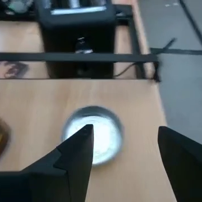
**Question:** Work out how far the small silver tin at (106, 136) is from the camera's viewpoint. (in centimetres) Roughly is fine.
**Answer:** Roughly 15 cm.

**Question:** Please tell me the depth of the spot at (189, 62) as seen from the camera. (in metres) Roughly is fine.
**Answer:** Roughly 1.56 m.

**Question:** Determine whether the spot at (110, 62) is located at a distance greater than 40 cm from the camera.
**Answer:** No.

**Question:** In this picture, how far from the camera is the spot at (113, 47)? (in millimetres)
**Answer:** Roughly 278 mm.

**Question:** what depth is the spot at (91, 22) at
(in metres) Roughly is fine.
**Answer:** Roughly 0.24 m.

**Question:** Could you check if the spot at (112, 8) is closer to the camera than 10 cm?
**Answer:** No.

